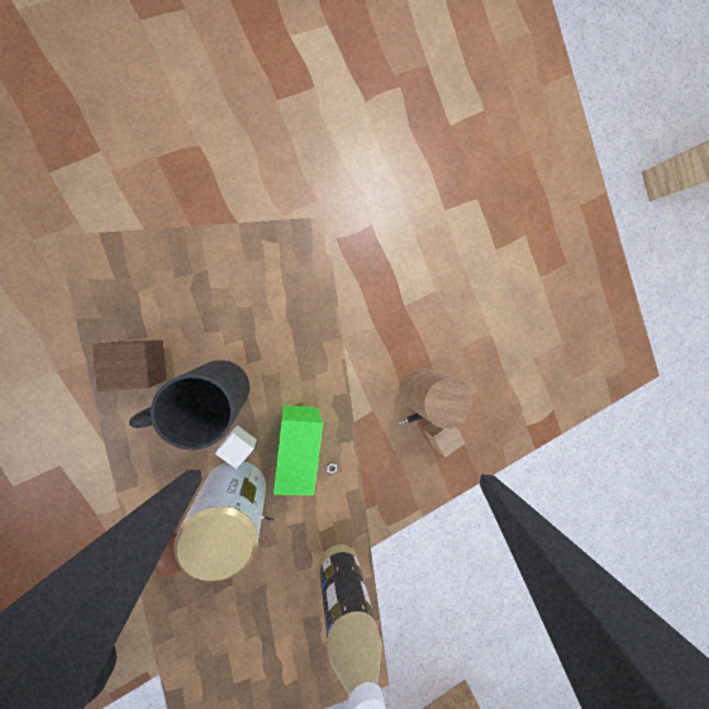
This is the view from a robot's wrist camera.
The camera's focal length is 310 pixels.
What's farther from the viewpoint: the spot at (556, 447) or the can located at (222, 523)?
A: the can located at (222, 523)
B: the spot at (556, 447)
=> B
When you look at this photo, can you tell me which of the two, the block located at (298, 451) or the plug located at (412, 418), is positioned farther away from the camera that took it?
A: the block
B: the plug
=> B
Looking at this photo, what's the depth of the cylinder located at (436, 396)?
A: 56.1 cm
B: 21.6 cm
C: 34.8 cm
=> C
